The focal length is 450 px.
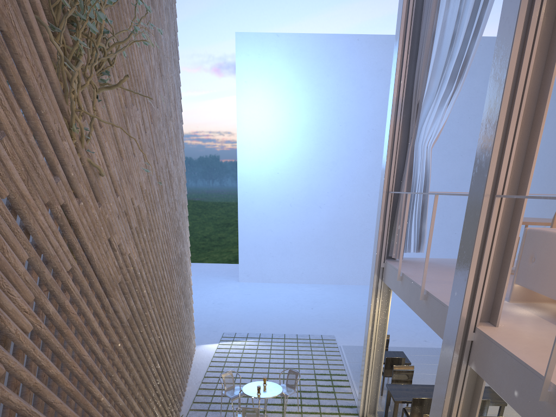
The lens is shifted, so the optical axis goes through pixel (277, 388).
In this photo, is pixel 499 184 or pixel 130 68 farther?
pixel 130 68

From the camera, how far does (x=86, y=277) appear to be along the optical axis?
69.1 inches

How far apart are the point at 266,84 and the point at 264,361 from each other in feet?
20.0

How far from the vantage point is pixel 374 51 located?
8.05 meters

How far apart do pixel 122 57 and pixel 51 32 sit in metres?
0.98

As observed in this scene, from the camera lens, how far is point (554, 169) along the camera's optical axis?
4.36m

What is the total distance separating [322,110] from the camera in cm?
844

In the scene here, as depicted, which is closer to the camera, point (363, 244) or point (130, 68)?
point (130, 68)

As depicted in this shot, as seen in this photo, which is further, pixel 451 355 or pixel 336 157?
pixel 336 157

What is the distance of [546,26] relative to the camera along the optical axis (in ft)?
4.77

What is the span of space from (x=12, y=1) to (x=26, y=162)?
363 millimetres

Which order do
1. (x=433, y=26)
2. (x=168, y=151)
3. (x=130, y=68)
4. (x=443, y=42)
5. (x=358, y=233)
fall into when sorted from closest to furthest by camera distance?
(x=130, y=68) → (x=433, y=26) → (x=443, y=42) → (x=168, y=151) → (x=358, y=233)

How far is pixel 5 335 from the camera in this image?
3.73 ft

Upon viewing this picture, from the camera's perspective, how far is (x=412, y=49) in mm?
3002

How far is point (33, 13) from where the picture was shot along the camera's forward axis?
1.23m

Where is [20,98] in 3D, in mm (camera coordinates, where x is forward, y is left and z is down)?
(1131, 652, -733)

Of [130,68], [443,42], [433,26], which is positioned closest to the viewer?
[130,68]

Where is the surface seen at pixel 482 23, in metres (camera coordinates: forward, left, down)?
(2.92, -1.34, -2.38)

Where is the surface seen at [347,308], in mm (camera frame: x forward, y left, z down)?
(7802, -1209, -1388)

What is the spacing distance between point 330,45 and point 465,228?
8358mm

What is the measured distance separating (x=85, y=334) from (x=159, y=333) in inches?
59.2

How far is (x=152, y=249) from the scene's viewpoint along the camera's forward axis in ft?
9.30

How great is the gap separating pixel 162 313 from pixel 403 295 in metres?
1.69
